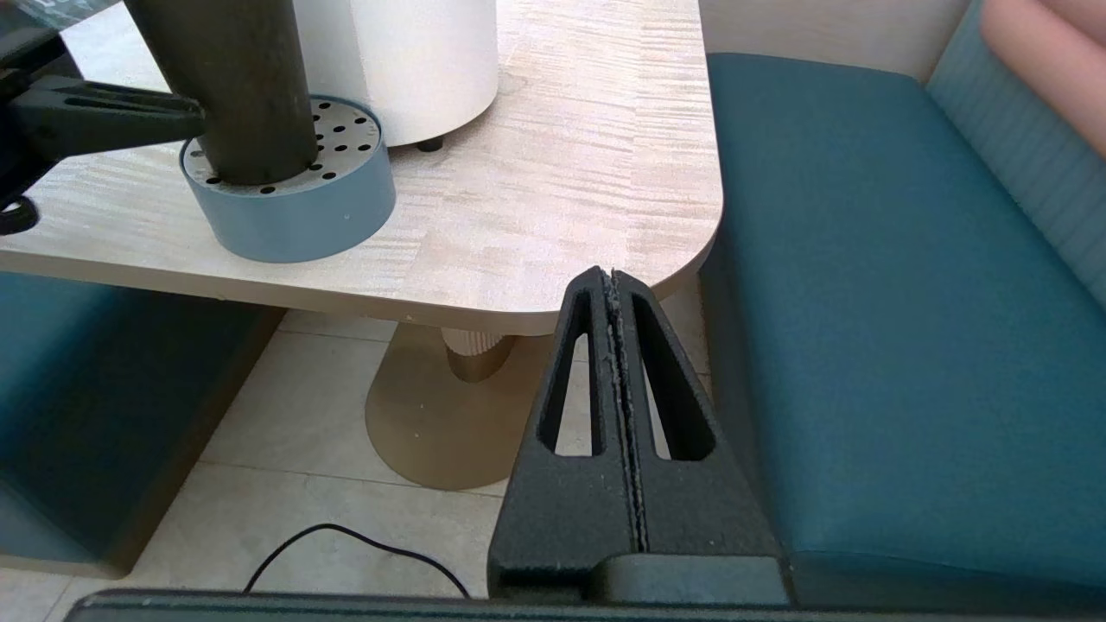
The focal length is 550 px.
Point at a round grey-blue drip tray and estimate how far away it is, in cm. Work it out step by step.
Location: (295, 208)
Edge pixels: (207, 218), (387, 150)
Span in pixels = √((387 - 207)² + (218 - 150)²) = 192 px
Actual span ≈ 11.1 cm
Depth = focal length · actual span / span in pixels = 550 · 11.1 / 192 = 31.8 cm
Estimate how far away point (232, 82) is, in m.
0.280
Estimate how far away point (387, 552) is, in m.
0.857
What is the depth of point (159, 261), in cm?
33.0
